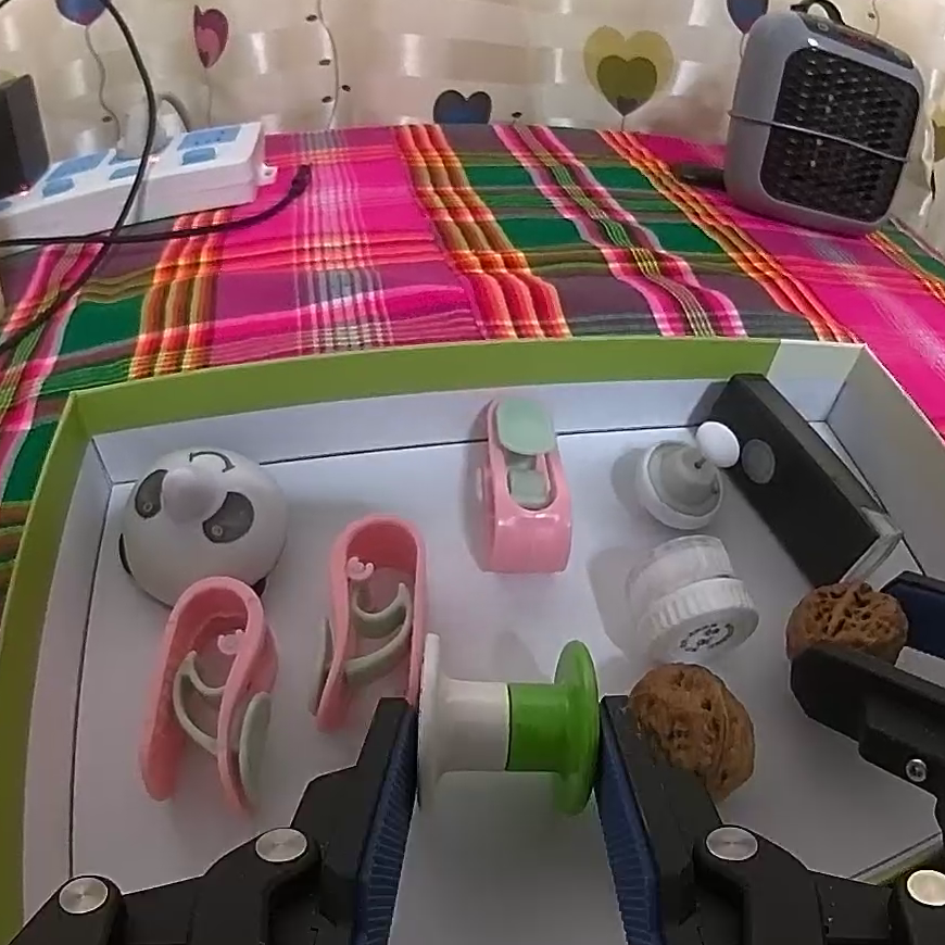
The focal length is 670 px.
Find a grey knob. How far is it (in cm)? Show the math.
Location: (681, 482)
Opposite edges: (634, 484), (721, 484)
Span in the image = 721 − 634 = 87 px
Real span ≈ 2.3 cm
Distance from the camera = focal length × real span / span in the image = 670 × 2.3 / 87 = 17.7 cm
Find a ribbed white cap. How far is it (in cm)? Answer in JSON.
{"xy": [690, 600], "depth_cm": 13.4}
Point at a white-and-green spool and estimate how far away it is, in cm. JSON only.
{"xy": [506, 726], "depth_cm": 11.1}
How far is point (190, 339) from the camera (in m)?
0.213
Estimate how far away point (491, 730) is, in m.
0.110
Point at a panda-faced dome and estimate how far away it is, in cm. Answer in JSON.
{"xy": [202, 519], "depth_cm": 14.0}
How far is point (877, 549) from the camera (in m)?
0.152
